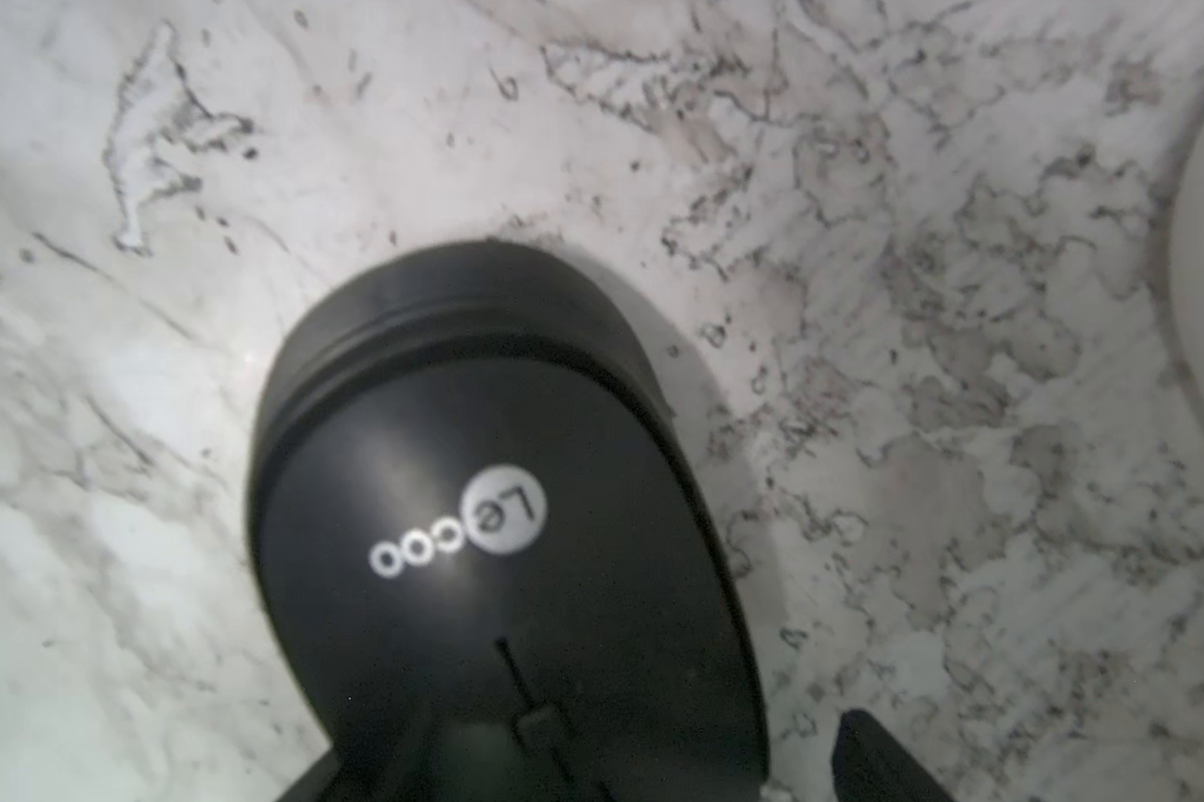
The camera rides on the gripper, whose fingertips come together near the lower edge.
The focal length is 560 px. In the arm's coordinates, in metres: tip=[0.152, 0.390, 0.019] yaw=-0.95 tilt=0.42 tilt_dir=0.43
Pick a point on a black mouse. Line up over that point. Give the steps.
Black mouse: at (487, 554)
Going straight down, the gripper lands at: (629, 755)
Gap right in the image ≈ -0.021 m
Gap up in the image ≈ 0.038 m
Image right, in the arm's axes = (cos(yaw), sin(yaw)) = (cos(-0.95), sin(-0.95)) = (0.582, -0.813)
Image up, in the arm's axes = (-sin(yaw), cos(yaw)) = (0.813, 0.582)
Move = gap right × image right + gap up × image up = -0.021 × (0.582, -0.813) + 0.038 × (0.813, 0.582) = (0.019, 0.039) m
New position = tip + move = (0.152, 0.390) + (0.019, 0.039) = (0.171, 0.429) m
Distance to move = √(0.019² + 0.039²) = 0.043 m
Lined up before the move (within 0.02 m)? 0.043 ≥ 0.02, so no
